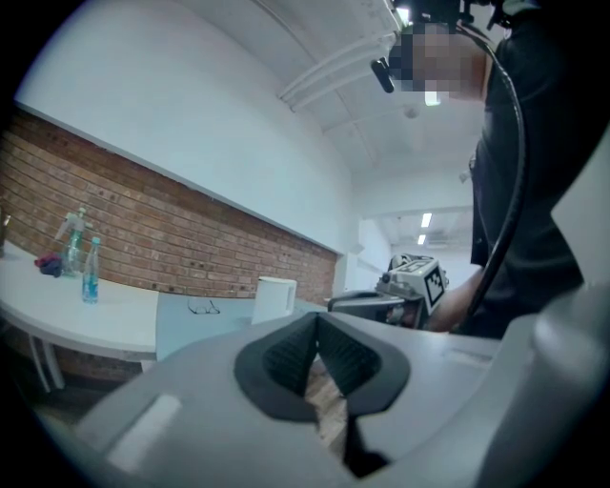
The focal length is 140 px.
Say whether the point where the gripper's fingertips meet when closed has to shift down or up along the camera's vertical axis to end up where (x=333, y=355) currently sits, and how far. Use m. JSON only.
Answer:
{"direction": "down", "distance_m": 0.028}

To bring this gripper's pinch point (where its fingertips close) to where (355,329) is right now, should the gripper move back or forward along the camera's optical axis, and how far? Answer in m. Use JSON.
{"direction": "back", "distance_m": 0.030}

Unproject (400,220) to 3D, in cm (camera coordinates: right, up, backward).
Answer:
(273.9, 63.9, -381.5)

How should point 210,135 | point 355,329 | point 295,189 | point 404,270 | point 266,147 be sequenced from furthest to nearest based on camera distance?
point 295,189 → point 266,147 → point 210,135 → point 404,270 → point 355,329

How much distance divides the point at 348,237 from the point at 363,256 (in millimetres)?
1094

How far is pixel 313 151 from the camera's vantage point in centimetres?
161.5

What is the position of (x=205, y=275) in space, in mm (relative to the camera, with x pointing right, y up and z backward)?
(-681, -224, -817)

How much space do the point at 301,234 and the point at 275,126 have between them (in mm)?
1117

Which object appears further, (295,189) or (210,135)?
(295,189)

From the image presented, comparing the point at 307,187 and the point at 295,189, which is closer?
the point at 295,189

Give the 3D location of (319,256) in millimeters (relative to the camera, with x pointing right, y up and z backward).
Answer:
(149, -196, -1882)

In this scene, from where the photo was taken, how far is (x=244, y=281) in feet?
3.420

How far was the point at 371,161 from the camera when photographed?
7.475 feet

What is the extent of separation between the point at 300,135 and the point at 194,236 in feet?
4.928

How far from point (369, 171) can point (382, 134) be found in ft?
2.321

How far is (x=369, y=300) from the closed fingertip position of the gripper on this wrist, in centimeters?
10.1

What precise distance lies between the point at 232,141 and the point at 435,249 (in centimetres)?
657.3

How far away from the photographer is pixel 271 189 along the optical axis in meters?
1.129

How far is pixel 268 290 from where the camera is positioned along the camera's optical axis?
1.721 ft

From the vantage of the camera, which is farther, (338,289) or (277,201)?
(338,289)

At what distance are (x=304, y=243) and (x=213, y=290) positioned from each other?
104.2 centimetres

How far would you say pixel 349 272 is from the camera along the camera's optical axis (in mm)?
2199

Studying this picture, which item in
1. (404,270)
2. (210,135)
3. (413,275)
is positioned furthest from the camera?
(210,135)

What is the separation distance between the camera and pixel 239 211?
103.9 cm

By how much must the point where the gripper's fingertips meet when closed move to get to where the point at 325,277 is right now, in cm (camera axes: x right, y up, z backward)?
(23.3, -45.3, -187.6)

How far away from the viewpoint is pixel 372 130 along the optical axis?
5.780 feet

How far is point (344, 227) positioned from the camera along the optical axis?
222.8 cm
